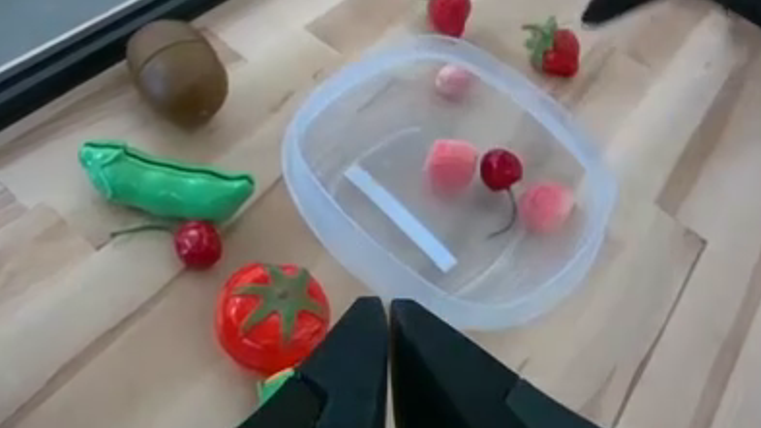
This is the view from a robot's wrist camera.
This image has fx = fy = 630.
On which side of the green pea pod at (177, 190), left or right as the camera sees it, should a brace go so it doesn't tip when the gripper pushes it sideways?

left

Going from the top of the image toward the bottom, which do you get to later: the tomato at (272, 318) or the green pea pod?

the tomato

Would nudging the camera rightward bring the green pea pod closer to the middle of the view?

no

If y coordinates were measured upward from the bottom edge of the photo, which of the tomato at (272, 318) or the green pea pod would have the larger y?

the green pea pod

